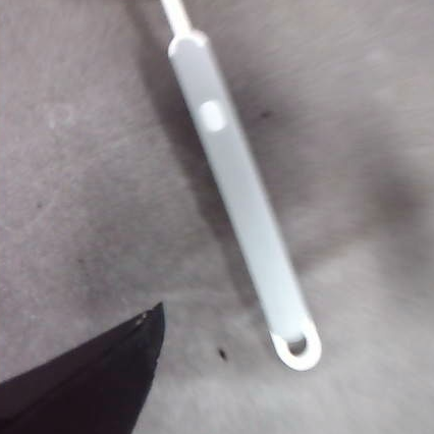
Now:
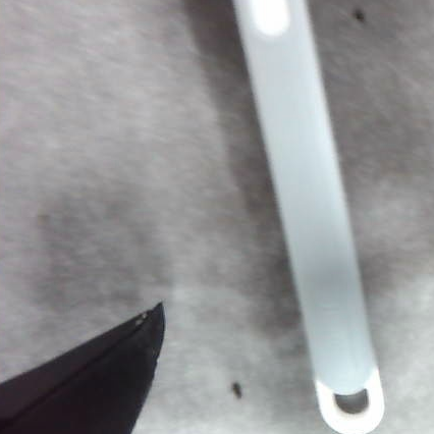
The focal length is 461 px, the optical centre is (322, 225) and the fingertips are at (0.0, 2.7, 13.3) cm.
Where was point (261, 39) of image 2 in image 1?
[210, 134]
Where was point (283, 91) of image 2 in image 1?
[228, 161]
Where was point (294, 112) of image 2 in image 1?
[237, 172]
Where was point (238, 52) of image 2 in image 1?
[198, 143]
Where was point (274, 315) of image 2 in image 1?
[240, 301]
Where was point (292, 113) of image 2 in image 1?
[235, 173]
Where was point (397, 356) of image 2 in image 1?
[324, 314]
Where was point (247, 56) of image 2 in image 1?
[203, 145]
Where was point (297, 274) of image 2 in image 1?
[252, 270]
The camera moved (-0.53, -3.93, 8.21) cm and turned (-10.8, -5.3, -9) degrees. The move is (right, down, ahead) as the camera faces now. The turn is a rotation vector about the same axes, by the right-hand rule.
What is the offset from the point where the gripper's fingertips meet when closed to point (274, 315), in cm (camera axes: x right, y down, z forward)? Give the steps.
In image 1: (240, 301)
Lens distortion: small
With the camera's turn undone = (240, 301) rotated by (10.8, 5.3, 9) degrees = (280, 203)
Disparity in y = 203 - 315 = -112 px
Pixels from centre = 203 - 225 = -22 px
Depth = (focal length * move down - pixels from centre * move ahead) / disparity = (461 * (-3.93) - (-22) * 8.21) / (-112) = (-1811.73 - (-180.62)) / (-112) = -1631.11 / (-112) = 14.6 cm
Right of the camera = (x - centre x) * depth / focal length = (274 - 322) * 14.6 / 461 = -1.5 cm
Down from the camera = (y - centre y) * depth / focal length = (315 - 225) * 14.6 / 461 = 2.9 cm
From the fingertips = (right, down, depth) - fingertips = (-1.5, 2.9, 14.6) - (0.0, 2.7, 13.3) = (-1.5, 0.2, 1.3) cm
Between the fingers? maybe
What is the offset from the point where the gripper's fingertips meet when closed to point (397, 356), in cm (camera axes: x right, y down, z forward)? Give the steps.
In image 1: (324, 314)
Lens distortion: small
With the camera's turn undone = (324, 314) rotated by (10.8, 5.3, 9) degrees = (359, 229)
Disparity in y = 229 - 356 = -127 px
Pixels from centre = 229 - 225 = 4 px
Depth = (focal length * move down - pixels from centre * move ahead) / disparity = (461 * (-3.93) - 4 * 8.21) / (-127) = (-1811.73 - 32.84) / (-127) = -1844.57 / (-127) = 14.5 cm
Right of the camera = (x - centre x) * depth / focal length = (397 - 322) * 14.5 / 461 = 2.4 cm
Down from the camera = (y - centre y) * depth / focal length = (356 - 225) * 14.5 / 461 = 4.1 cm
From the fingertips = (right, down, depth) - fingertips = (2.4, 4.1, 14.5) - (0.0, 2.7, 13.3) = (2.4, 1.4, 1.2) cm
Between the fingers? maybe
